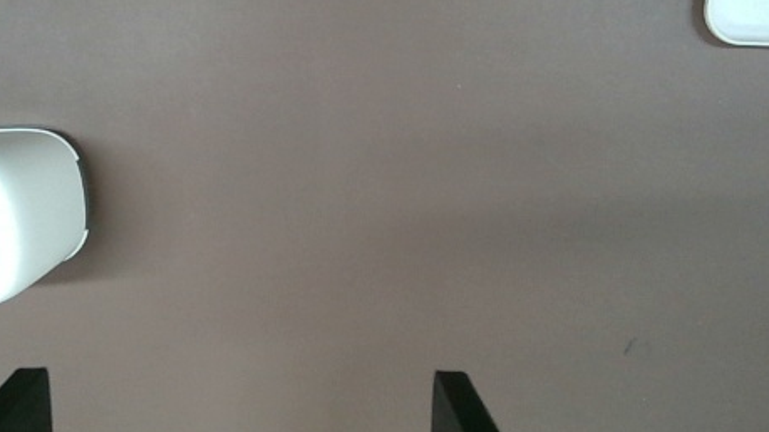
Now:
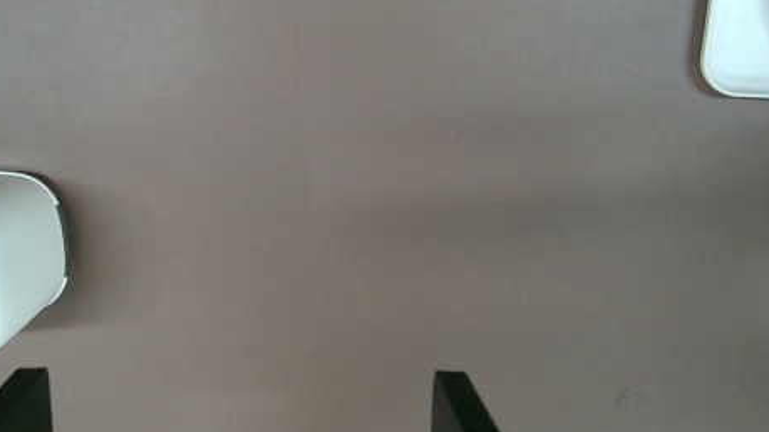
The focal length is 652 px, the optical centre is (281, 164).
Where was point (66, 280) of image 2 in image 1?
[86, 232]
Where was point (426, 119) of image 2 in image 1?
[433, 73]
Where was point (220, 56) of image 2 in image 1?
[232, 14]
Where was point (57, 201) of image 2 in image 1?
[78, 157]
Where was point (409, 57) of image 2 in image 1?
[416, 12]
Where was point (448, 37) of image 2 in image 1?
out of view
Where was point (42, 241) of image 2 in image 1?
[64, 192]
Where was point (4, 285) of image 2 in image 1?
[28, 227]
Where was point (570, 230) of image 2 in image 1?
[576, 180]
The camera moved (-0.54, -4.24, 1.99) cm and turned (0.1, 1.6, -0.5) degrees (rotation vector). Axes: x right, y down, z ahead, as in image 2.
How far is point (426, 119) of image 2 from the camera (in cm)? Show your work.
Match in image 1: (433, 73)
Lens distortion: small
Without the rotation = (433, 73) rotated by (-0.1, -1.6, 0.5) degrees = (415, 76)
Disparity in y = 76 - 119 = -43 px
Pixels from centre = 76 - 164 = -88 px
Depth = (focal length * move down - pixels from centre * move ahead) / disparity = (652 * (-4.24) - (-88) * 1.99) / (-43) = (-2764.48 - (-175.12)) / (-43) = -2589.36 / (-43) = 60.2 cm
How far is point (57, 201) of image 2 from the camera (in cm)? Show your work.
Match in image 1: (78, 157)
Lens distortion: small
Without the rotation = (78, 157) rotated by (-0.1, -1.6, 0.5) degrees = (58, 156)
Disparity in y = 156 - 201 = -45 px
Pixels from centre = 156 - 164 = -8 px
Depth = (focal length * move down - pixels from centre * move ahead) / disparity = (652 * (-4.24) - (-8) * 1.99) / (-45) = (-2764.48 - (-15.92)) / (-45) = -2748.56 / (-45) = 61.1 cm
